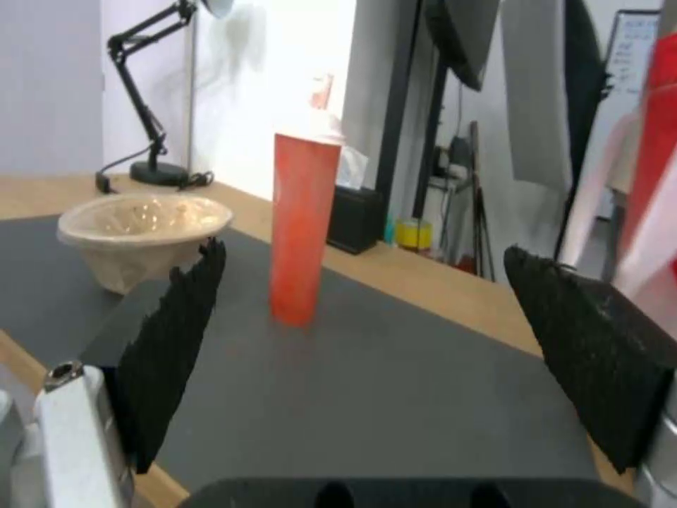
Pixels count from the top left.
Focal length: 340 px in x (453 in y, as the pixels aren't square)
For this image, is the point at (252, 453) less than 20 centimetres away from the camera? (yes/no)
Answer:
No.
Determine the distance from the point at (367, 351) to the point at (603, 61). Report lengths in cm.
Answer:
174.2
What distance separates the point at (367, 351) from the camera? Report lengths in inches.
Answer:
16.7
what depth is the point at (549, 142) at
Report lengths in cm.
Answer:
153.2
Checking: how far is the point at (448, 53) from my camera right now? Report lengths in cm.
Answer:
102.3
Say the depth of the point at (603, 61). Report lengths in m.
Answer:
1.511
